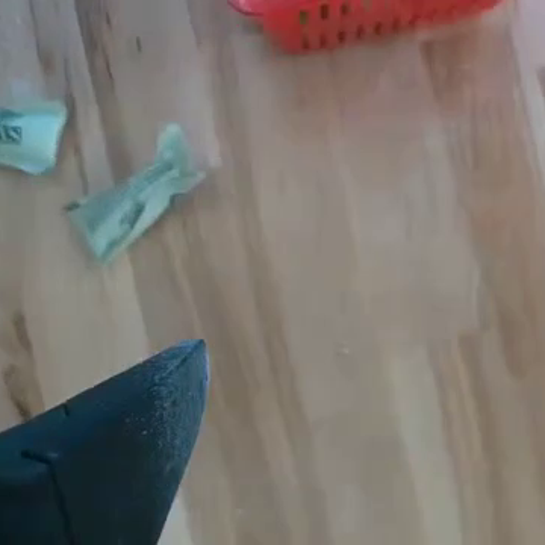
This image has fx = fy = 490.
Q1. If the pale green-and-white wrapper located at x=112, y=217 had to be moved to sit on the centre marker, should it go right or left?
A1. Right.

Q2. If the pale green-and-white wrapper located at x=112, y=217 must leave the photo by the nearest side, which way does it travel, right or left?
A2. Left.

